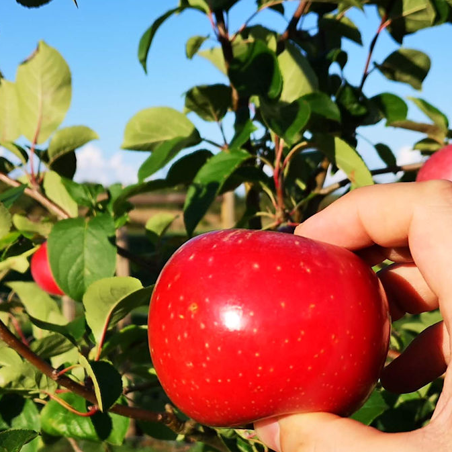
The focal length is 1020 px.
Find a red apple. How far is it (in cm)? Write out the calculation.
Pixel: (266, 327)
Edges: (148, 324), (387, 330)
Size in pixels = √((387 − 148)² + (330 − 324)²) = 239 px
Real size ≈ 7.8 cm
Distance = focal length × real size ÷ size in pixels = 1020 × 7.8 ÷ 239 = 33.3 cm
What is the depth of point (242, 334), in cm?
32.7
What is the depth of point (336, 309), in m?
0.328
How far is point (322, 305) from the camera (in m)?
0.326
